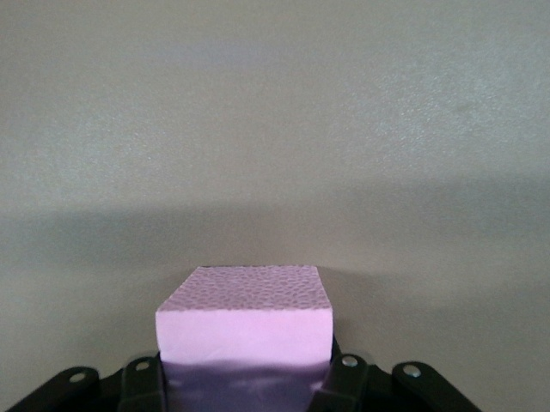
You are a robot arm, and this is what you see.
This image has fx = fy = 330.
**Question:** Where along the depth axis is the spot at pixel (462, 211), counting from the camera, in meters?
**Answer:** That's 0.159 meters.

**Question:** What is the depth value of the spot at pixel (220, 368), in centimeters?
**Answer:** That's 10.9 centimeters.

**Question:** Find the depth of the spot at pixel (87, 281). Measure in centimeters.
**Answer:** Approximately 17.5 centimeters.

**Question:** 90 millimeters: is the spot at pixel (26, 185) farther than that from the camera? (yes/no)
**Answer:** Yes

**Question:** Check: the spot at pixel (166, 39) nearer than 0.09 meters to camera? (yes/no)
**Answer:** No

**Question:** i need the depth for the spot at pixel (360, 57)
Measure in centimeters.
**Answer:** 15.4 centimeters.

